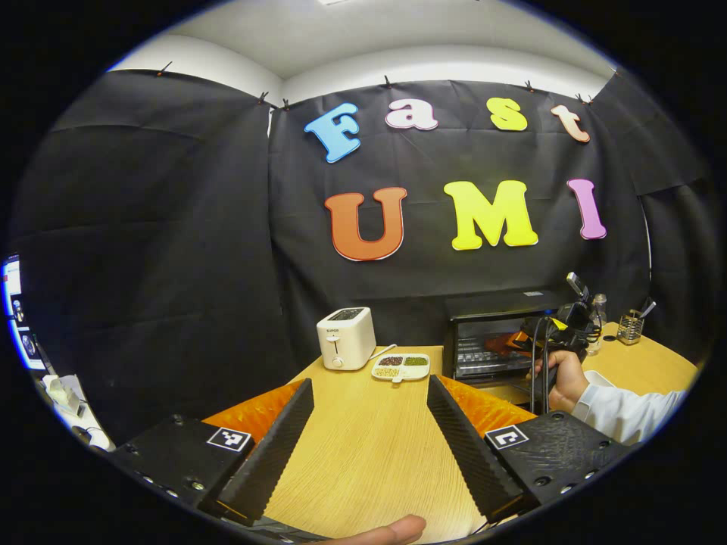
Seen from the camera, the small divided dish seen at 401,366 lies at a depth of 23in.
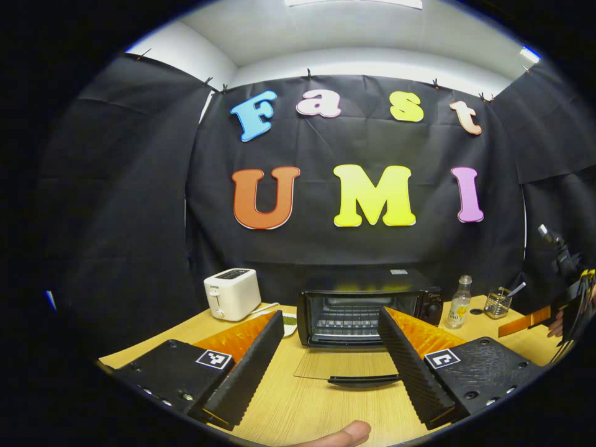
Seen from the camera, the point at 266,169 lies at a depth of 33in.
